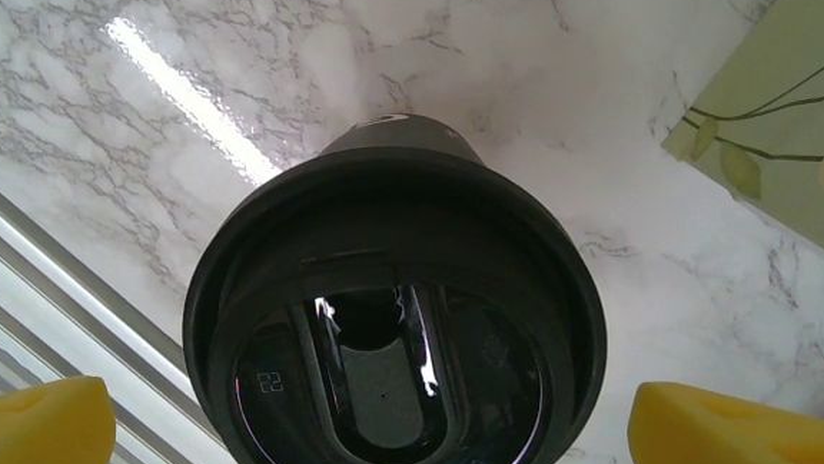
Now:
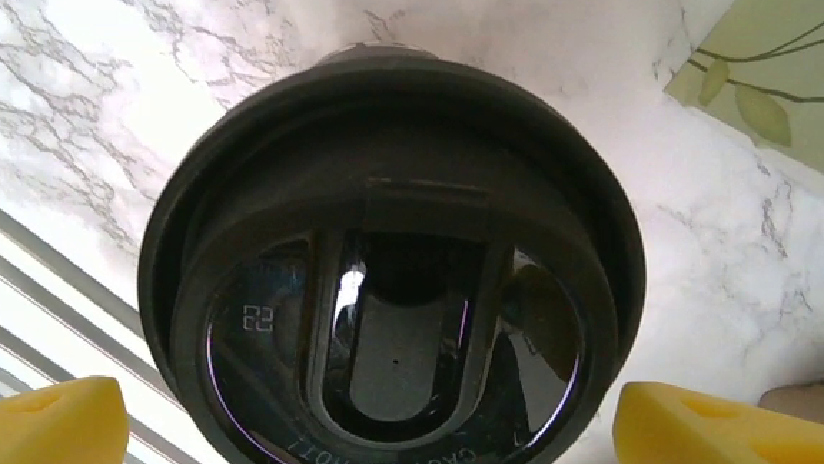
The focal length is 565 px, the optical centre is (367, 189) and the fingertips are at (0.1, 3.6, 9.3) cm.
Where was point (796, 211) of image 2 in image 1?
[802, 262]
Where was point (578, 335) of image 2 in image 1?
[535, 356]
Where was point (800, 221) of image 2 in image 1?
[808, 272]
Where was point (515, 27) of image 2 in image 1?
[518, 89]
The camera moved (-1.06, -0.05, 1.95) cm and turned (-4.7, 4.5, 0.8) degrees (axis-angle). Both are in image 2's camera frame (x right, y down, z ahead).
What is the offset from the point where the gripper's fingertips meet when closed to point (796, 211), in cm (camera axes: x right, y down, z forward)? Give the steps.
Same point in image 1: (802, 262)
Lens distortion: small
Corrected for the turn = (802, 262) rotated by (4.7, -4.5, -0.8) degrees = (733, 207)
Disparity in x = 733 - 796 = -63 px
Pixels from centre = 733 - 367 = 366 px
Depth = (focal length * move right - pixels from centre * move ahead) / disparity = (565 * (-1.06) - 366 * 1.95) / (-63) = (-598.9 - 713.7) / (-63) = -1312.6 / (-63) = 20.8 cm
Right of the camera: about 16.0 cm
Down from the camera: about 0.8 cm
Offset = (right, down, depth) - fingertips = (16.0, 0.8, 20.8) - (0.1, 3.6, 9.3) = (15.9, -2.8, 11.5) cm
Is that point where the fingertips would close? no
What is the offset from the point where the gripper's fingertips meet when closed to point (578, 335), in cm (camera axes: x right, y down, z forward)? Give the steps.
Same point in image 1: (535, 356)
Lens distortion: small
Corrected for the turn = (535, 356) rotated by (4.7, -4.5, -0.8) degrees = (487, 302)
Disparity in x = 487 - 578 = -91 px
Pixels from centre = 487 - 367 = 120 px
Depth = (focal length * move right - pixels from centre * move ahead) / disparity = (565 * (-1.06) - 120 * 1.95) / (-91) = (-598.9 - 234) / (-91) = -832.9 / (-91) = 9.2 cm
Right of the camera = (x - centre x) * depth / focal length = (578 - 367) * 9.2 / 565 = 3.4 cm
Down from the camera = (y - centre y) * depth / focal length = (335 - 189) * 9.2 / 565 = 2.4 cm
Offset = (right, down, depth) - fingertips = (3.4, 2.4, 9.2) - (0.1, 3.6, 9.3) = (3.3, -1.2, -0.1) cm
Is that point where the fingertips would close? maybe
